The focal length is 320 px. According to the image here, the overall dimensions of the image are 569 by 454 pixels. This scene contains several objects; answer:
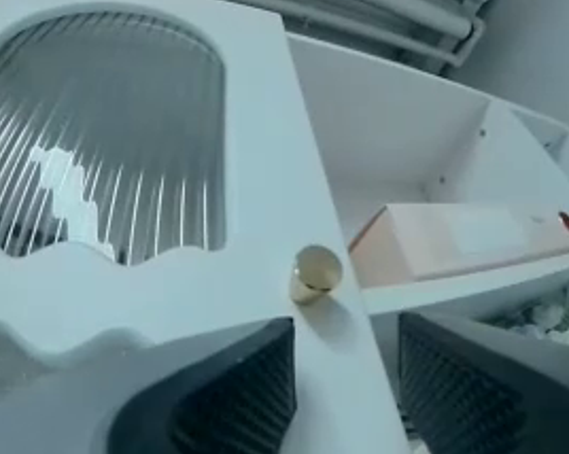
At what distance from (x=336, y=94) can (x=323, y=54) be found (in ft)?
0.21

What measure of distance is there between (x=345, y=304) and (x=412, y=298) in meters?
0.06

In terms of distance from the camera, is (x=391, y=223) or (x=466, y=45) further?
(x=466, y=45)

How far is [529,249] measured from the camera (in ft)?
0.75

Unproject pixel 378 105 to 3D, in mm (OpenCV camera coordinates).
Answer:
(137, -179, 432)

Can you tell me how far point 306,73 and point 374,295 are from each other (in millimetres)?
311

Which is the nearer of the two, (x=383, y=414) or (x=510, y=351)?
(x=510, y=351)

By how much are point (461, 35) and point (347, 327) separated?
1226 mm

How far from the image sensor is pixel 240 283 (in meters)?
0.15

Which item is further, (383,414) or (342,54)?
(342,54)

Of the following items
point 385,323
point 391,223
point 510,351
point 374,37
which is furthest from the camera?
point 374,37

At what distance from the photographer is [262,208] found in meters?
0.16

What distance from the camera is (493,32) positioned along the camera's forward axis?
98.3 cm

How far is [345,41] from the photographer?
38.61 inches

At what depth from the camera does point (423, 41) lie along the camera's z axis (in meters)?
0.97

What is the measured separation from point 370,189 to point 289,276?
1.474 feet

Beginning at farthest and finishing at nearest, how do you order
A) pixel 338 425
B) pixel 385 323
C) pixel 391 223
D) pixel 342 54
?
pixel 342 54, pixel 391 223, pixel 385 323, pixel 338 425

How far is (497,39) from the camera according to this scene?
971mm

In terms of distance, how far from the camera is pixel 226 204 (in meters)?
0.16

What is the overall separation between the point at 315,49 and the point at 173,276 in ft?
1.07

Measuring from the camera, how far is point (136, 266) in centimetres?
14.3

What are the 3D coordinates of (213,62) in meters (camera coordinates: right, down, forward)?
(-0.060, -0.128, 0.233)

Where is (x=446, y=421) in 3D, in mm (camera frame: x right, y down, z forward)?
(49, 64, 89)
